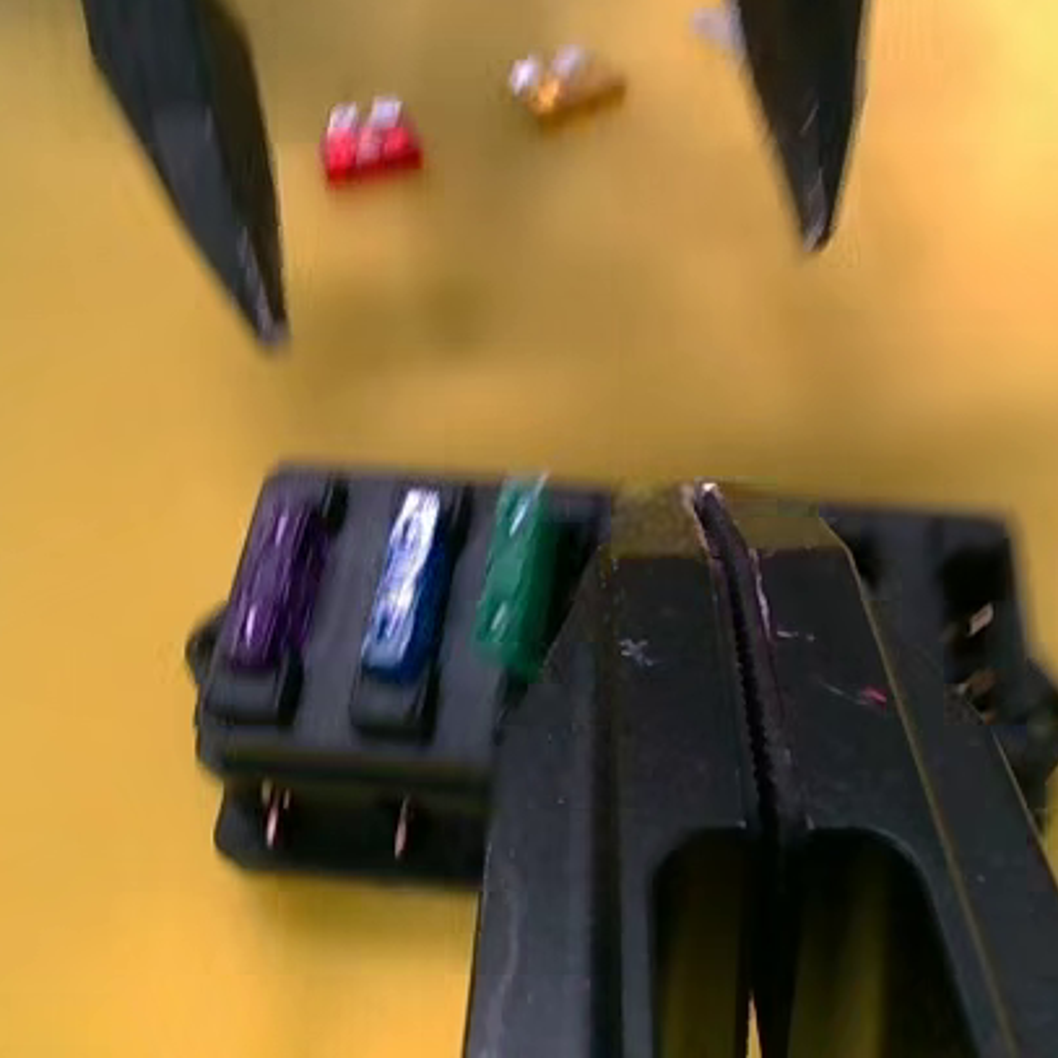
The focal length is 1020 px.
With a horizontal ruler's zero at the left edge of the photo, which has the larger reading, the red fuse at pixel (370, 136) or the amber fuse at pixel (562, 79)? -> the amber fuse
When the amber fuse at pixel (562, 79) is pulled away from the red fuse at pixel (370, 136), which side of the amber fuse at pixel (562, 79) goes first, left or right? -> right
